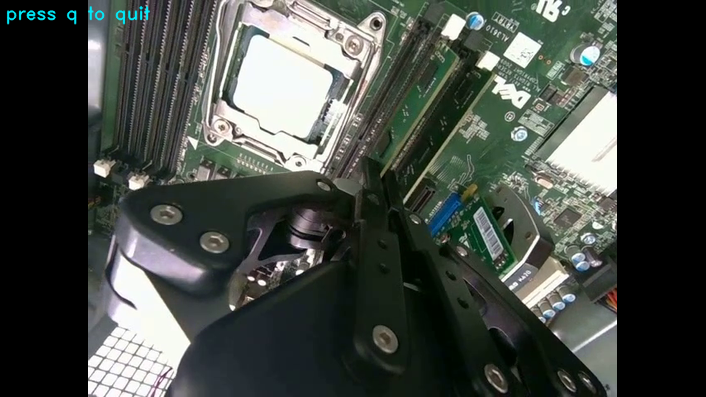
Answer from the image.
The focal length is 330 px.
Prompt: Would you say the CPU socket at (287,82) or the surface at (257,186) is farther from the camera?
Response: The CPU socket at (287,82)

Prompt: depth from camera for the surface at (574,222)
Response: 197 millimeters

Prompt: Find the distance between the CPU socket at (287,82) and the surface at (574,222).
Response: 186 millimeters

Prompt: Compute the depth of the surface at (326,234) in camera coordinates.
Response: 115 millimeters

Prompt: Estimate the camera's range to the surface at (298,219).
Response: 109 millimeters

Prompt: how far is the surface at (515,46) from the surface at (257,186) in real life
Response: 135 millimeters

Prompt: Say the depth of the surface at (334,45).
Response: 153 millimeters

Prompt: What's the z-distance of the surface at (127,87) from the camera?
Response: 175 millimeters

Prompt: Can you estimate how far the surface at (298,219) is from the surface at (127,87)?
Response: 139 millimeters

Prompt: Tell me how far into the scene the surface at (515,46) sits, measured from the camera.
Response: 152 millimeters

